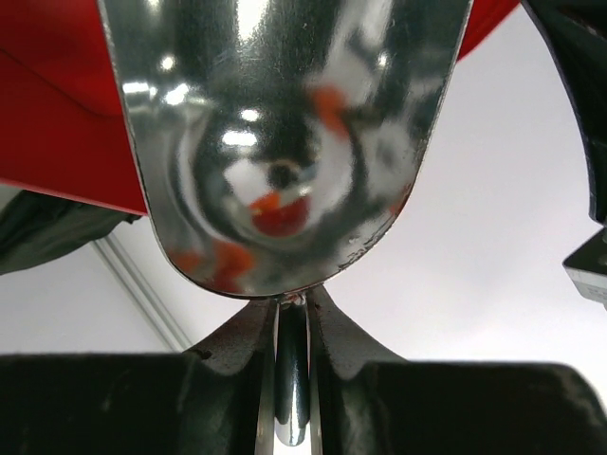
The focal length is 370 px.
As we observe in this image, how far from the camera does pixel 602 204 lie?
15.1 cm

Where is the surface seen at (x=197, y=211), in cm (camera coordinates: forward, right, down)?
(8.5, -2.4, -0.4)

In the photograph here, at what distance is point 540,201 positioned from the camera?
1.337 feet

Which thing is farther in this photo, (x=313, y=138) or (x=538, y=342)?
(x=538, y=342)

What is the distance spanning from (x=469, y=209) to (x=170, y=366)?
0.456 meters

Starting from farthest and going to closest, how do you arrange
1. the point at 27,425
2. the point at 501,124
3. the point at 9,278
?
the point at 9,278, the point at 501,124, the point at 27,425

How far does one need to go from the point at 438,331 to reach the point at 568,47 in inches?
17.56

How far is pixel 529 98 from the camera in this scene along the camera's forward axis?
1.225 feet

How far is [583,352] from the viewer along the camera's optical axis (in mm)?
453

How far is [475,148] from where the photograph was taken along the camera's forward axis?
1.344 ft

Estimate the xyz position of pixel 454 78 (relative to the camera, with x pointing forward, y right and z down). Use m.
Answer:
(0.390, 0.160, -0.162)

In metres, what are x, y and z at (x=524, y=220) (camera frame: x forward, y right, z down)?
(0.421, 0.253, -0.012)

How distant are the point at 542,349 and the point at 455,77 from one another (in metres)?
0.356

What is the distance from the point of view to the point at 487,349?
49.9cm

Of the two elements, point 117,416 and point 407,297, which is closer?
point 117,416

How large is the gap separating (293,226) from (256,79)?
34mm

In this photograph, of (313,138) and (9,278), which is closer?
(313,138)

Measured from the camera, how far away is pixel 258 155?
0.259ft

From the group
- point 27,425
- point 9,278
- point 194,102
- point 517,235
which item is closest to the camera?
point 27,425

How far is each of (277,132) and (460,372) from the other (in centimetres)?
5.8

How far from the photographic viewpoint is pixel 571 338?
17.81 inches

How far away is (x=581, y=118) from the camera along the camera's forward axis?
0.138m

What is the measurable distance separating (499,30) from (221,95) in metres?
0.394
